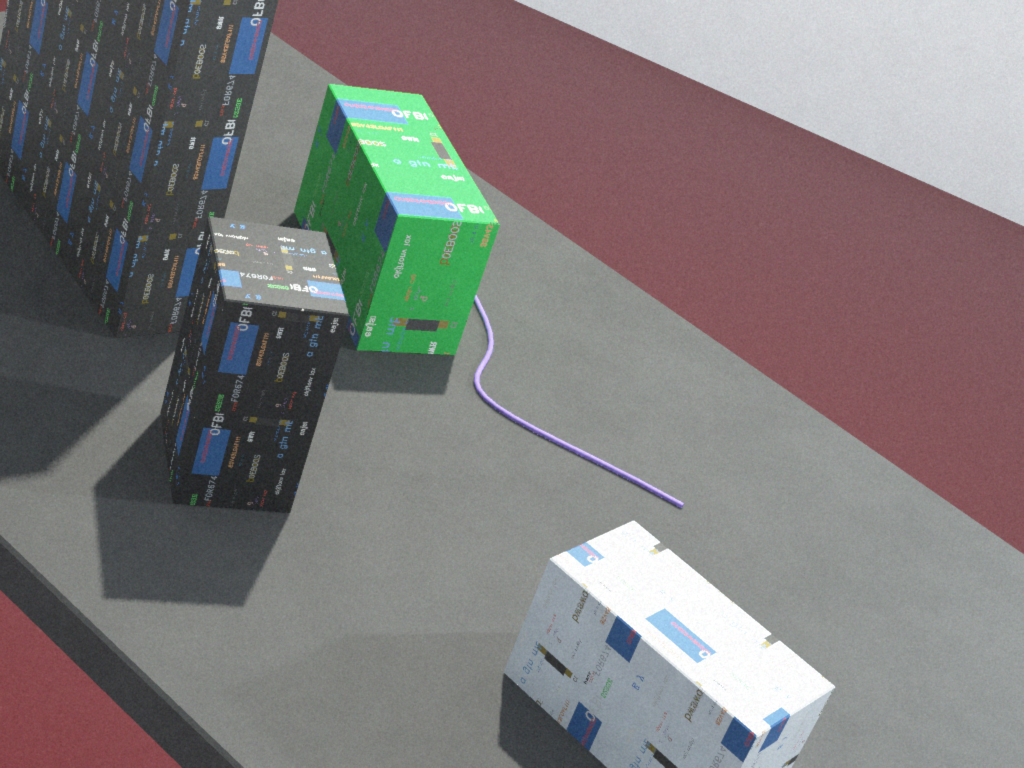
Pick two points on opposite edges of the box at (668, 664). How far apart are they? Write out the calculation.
Physical size ≈ 9.9 cm
Edge pixels: (594, 755), (725, 596)
Size in pixels = √((725 - 594)² + (755 - 596)²) = 206 px
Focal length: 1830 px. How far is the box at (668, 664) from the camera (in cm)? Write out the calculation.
Depth = focal length × physical size / size in pixels = 1830 × 9.9 / 206 = 87.9 cm
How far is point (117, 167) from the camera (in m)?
1.022
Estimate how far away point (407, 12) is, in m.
3.964
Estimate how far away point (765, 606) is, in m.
1.026
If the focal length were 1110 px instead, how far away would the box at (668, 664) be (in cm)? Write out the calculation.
Depth = focal length × physical size / size in pixels = 1110 × 9.9 / 206 = 53.3 cm
